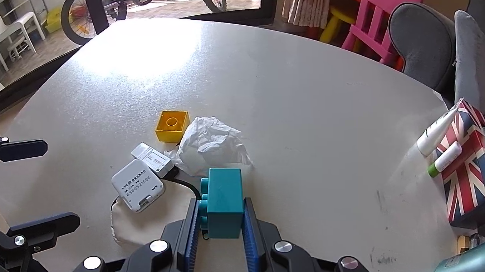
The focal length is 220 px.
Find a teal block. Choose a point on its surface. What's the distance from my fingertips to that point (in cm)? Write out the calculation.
Where the fingertips would meet: at (221, 212), depth ≈ 12.9 cm
Teal block: at (221, 190), depth ≈ 11.8 cm
Ahead = object depth - fingertip depth = 11.8 - 12.9 = -1.1 cm
Right of the fingertips ≈ 0.0 cm
Down from the fingertips ≈ -1.6 cm
Distance = sqrt(ahead^2 + right^2 + down^2) = sqrt((-1.1)^2 + 0.0^2 + (-1.6)^2) = 1.9 cm
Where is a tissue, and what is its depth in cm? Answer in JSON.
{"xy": [210, 144], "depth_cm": 20.8}
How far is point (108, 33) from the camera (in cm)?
45.4
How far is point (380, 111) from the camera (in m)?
0.275
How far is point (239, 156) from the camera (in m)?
0.214
